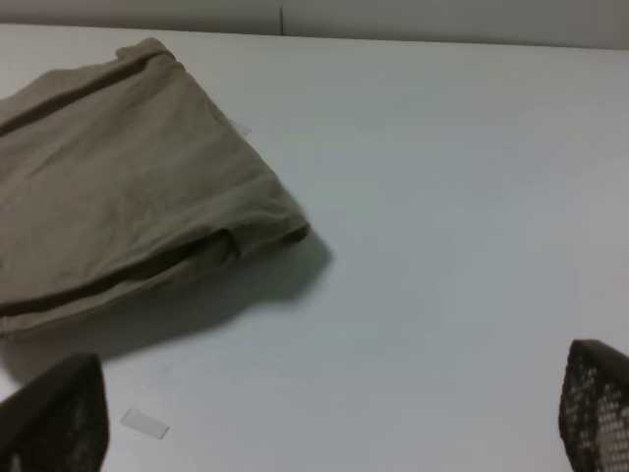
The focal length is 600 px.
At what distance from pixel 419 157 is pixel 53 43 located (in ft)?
1.357

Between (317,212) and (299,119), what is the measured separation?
0.399 feet

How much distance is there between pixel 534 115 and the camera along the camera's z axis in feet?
1.942

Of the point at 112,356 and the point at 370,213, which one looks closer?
the point at 112,356

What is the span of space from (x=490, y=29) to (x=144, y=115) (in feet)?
1.277

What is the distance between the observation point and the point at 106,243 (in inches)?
16.59

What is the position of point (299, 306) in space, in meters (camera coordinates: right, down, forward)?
(-0.013, 0.052, 0.448)

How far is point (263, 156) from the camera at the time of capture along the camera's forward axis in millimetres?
548

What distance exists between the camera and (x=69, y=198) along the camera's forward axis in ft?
1.493

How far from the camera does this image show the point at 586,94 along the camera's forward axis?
2.014 feet

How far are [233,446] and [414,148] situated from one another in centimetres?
31.3

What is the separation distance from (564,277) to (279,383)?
23.5 centimetres

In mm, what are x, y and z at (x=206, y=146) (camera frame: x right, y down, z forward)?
(-90, -75, 493)

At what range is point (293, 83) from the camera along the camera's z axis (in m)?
0.618

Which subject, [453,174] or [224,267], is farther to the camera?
[453,174]

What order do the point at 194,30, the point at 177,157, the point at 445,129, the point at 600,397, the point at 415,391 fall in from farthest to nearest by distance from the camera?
the point at 194,30
the point at 445,129
the point at 177,157
the point at 415,391
the point at 600,397

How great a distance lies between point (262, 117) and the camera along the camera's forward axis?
583 mm

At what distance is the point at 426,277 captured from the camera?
0.466 meters

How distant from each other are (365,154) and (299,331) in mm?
196

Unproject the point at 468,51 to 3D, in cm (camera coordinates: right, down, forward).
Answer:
(16.6, -20.2, 65.9)

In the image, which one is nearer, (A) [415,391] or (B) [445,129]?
(A) [415,391]

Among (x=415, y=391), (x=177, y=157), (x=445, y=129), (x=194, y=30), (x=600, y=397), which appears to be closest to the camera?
(x=600, y=397)

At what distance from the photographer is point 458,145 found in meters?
0.563
